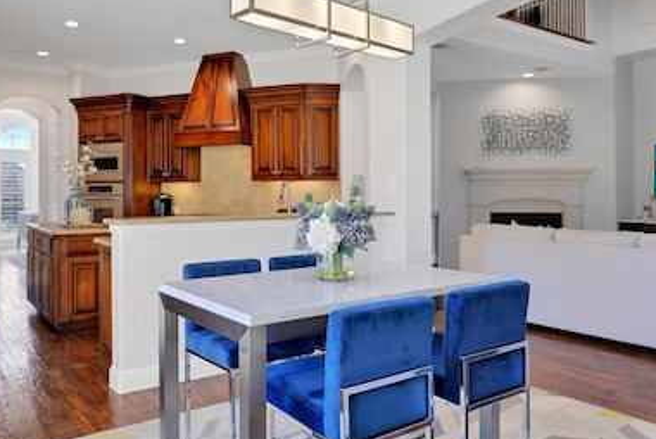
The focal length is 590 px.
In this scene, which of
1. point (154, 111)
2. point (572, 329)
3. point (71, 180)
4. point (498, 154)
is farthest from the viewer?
point (498, 154)

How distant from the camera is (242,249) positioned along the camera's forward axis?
167 inches

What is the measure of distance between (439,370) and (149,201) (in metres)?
6.18

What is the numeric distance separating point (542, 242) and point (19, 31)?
5.76 meters

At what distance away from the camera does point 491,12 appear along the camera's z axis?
4.60 m

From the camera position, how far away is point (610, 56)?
27.8 feet

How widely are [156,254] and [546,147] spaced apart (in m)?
6.78

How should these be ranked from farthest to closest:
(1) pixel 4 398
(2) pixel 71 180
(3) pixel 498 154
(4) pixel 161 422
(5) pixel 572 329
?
(3) pixel 498 154
(2) pixel 71 180
(5) pixel 572 329
(1) pixel 4 398
(4) pixel 161 422

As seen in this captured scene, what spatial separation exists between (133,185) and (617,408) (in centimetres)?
593

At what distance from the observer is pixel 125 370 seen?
12.6ft

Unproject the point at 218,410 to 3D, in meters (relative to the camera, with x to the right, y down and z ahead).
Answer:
(-0.66, 1.14, 3.56)

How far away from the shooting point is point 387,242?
17.0ft

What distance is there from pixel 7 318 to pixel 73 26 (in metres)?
3.12

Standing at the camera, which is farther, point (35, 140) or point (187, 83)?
point (35, 140)

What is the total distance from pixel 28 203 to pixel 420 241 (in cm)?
1117

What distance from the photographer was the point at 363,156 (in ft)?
21.4

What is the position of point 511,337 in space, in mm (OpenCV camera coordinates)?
(717, 460, 2408)

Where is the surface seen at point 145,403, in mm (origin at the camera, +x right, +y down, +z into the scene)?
(-1137, 1136, 3648)

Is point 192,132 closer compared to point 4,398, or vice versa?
point 4,398

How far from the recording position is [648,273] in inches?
188

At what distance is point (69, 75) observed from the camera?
797 cm

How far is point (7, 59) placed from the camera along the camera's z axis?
289 inches

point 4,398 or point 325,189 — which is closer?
point 4,398
